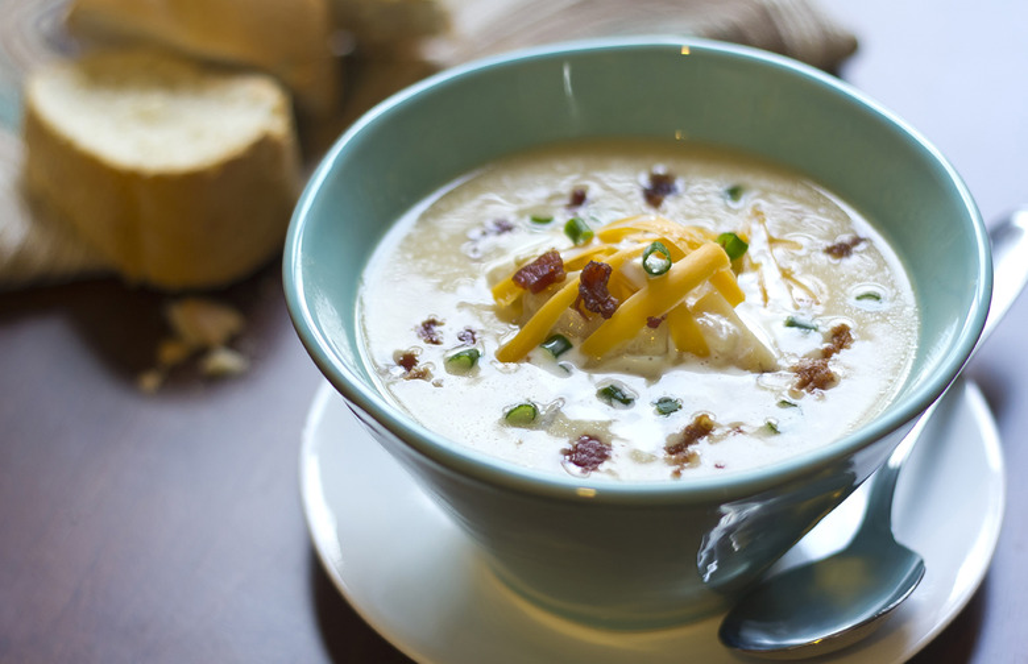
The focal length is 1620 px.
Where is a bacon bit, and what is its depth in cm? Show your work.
Position in the image: (820, 365)
Opposite edges: (803, 389), (849, 327)
Size in the image = sqrt((849 - 803)**2 + (389 - 327)**2) = 77 px
True size ~ 1.6 cm
Distance from the camera = focal length * true size / size in the image = 1620 * 1.6 / 77 = 33.7 cm
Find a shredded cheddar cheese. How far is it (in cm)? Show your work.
Position in the image: (630, 289)
Opposite edges: (498, 349), (730, 262)
Size in the image = sqrt((730 - 498)**2 + (349 - 262)**2) = 248 px
True size ~ 5.1 cm
Distance from the camera = focal length * true size / size in the image = 1620 * 5.1 / 248 = 33.3 cm
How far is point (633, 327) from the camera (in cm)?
32.7
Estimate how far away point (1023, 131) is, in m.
0.493
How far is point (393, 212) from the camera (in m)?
0.377
